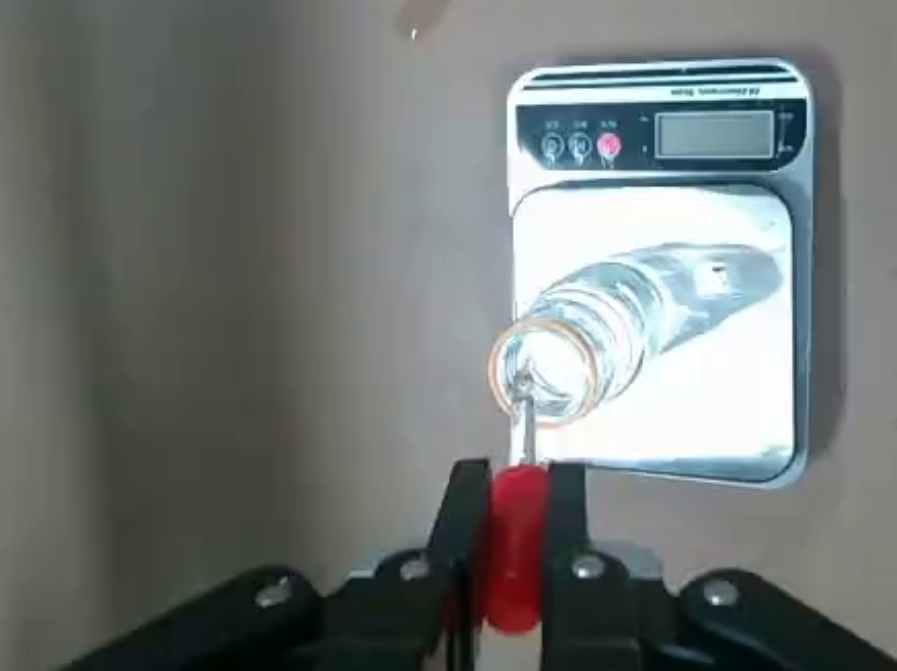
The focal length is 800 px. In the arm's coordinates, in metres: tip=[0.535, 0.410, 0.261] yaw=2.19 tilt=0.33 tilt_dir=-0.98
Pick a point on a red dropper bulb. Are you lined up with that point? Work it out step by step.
Red dropper bulb: at (518, 548)
Going straight down, the gripper lands at: (707, 290)
Offset right in the image ~ 0.008 m (as if seen from straight overhead; perspective puts the point's pixel left of the landing spot)
Offset up in the image ~ 0.002 m
Image right, in the arm's axes = (cos(yaw), sin(yaw)) = (cos(2.19), sin(2.19)) = (-0.580, 0.814)
Image up, in the arm's axes = (-sin(yaw), cos(yaw)) = (-0.814, -0.580)
Move = offset right * image right + offset up * image up = 0.008 * (-0.580, 0.814) + 0.002 * (-0.814, -0.580) = (-0.006, 0.005) m
New position = tip + move = (0.535, 0.410) + (-0.006, 0.005) = (0.529, 0.415) m
Length of the move = sqrt((-0.006)**2 + 0.005**2) = 0.008 m
Lined up (within 0.02 m)? 0.008 < 0.02, so yes
